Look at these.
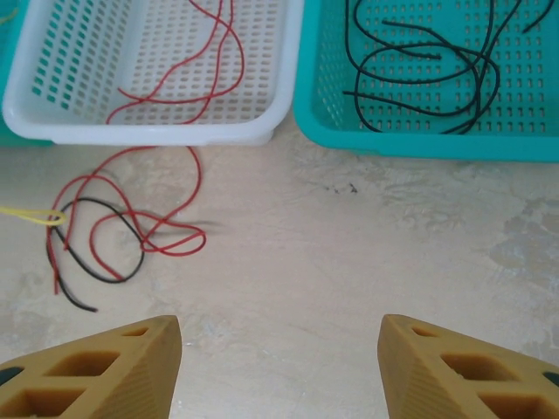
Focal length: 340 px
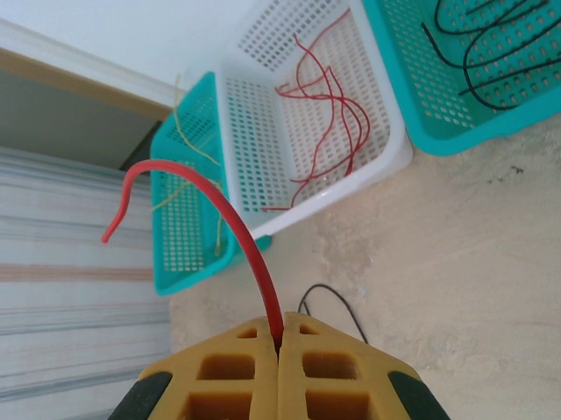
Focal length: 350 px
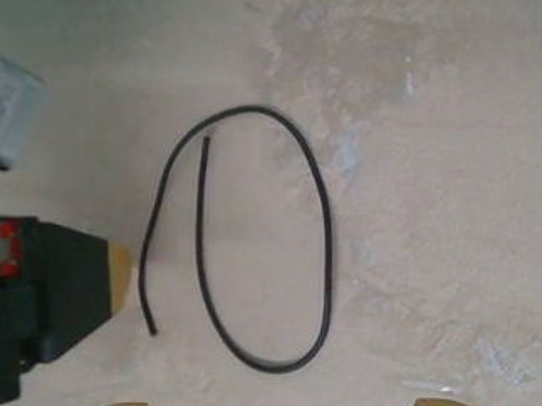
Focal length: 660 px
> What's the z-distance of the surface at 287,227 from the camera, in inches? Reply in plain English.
It's about 12.4 inches away.
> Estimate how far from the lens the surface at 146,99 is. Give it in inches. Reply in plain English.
That's 14.2 inches.
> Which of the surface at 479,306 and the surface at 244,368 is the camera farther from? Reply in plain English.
It's the surface at 244,368.
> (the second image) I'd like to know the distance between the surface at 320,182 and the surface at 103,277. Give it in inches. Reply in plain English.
Roughly 23.6 inches.
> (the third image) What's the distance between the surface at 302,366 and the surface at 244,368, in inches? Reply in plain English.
Best guess: 1.3 inches.
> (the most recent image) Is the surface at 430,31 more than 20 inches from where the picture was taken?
no
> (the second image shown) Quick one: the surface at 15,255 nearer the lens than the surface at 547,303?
no
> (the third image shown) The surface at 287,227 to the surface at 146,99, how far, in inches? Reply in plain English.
Just about 4.4 inches.
